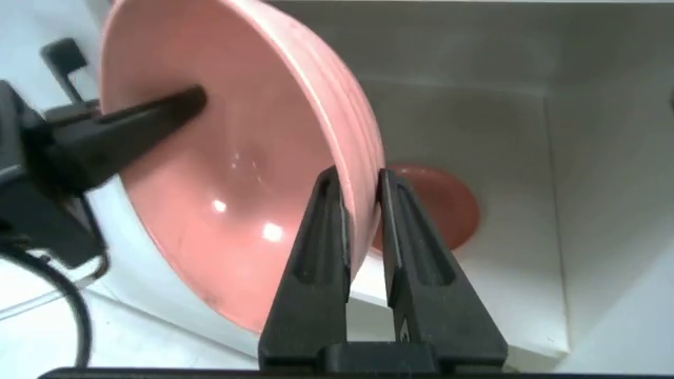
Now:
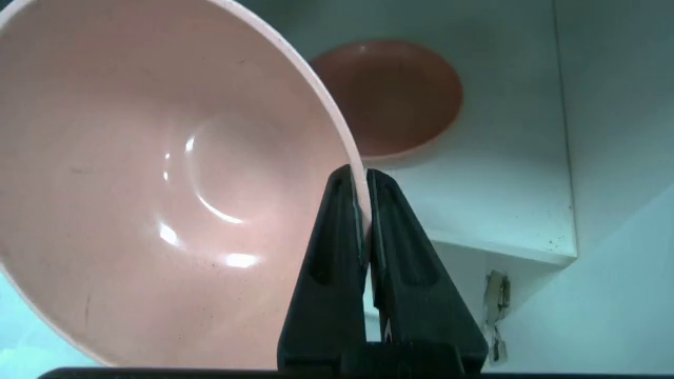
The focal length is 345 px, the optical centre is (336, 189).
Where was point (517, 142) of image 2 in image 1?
[522, 256]
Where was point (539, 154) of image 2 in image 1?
[539, 268]
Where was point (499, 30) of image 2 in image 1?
[510, 162]
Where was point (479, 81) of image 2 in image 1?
[493, 203]
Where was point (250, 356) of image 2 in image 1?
out of view
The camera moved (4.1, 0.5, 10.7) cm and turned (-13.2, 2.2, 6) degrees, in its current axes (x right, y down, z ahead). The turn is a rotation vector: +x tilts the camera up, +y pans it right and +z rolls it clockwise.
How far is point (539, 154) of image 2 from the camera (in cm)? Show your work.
Match in image 1: (539, 268)
Lens distortion: small
Corrected for the turn = (539, 268) rotated by (13.2, -2.2, -6) degrees = (521, 167)
Disparity in x = 521 - 539 = -18 px
Pixels from centre = 521 - 336 = 185 px
Depth = (focal length * move right - pixels from centre * move ahead) / disparity = (345 * 4.1 - 185 * 10.7) / (-18) = (1414.5 - 1979.5) / (-18) = -565 / (-18) = 31.4 cm
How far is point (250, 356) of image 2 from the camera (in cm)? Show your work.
Match in image 1: out of view, so can't triangulate
Depth by eye ~ 15.3 cm
